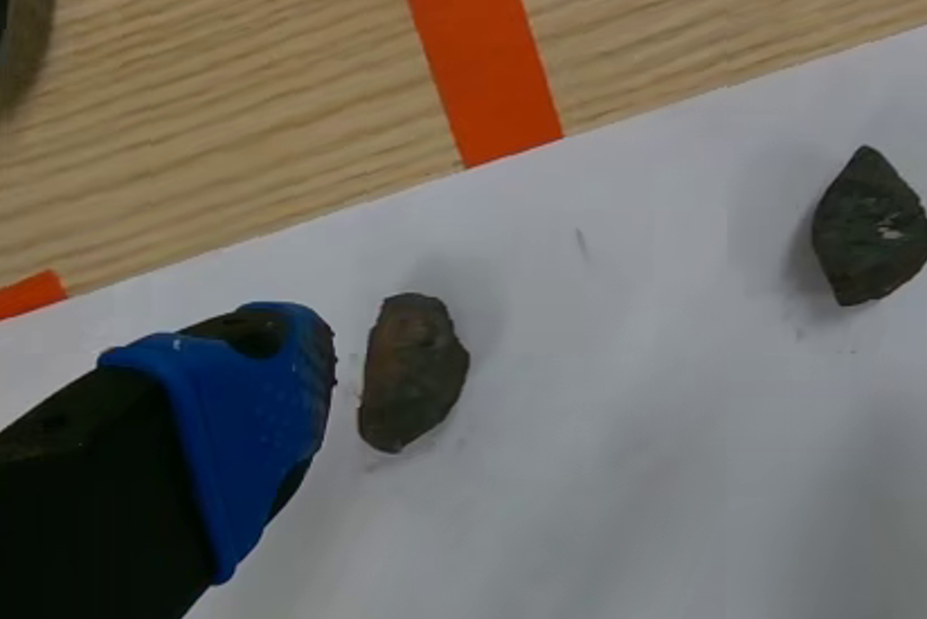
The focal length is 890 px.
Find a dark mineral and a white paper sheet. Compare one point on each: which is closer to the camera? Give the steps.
Dark mineral: pixel (876, 239), depth ~ 15.7 cm
White paper sheet: pixel (734, 575), depth ~ 18.9 cm
Compare the depths: 15.7 < 18.9
Closer to the camera: dark mineral
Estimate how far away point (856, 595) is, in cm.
19.1
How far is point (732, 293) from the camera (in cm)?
17.5
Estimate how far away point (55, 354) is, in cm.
17.2
